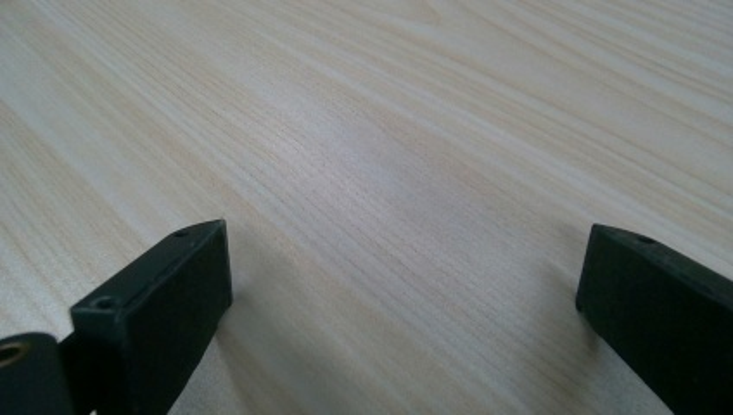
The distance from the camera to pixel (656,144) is 123 mm.
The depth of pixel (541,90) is 134 mm.
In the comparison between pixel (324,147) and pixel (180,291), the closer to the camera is pixel (180,291).
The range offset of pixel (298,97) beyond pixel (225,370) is 40 mm.
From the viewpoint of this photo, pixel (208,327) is 74 mm away.
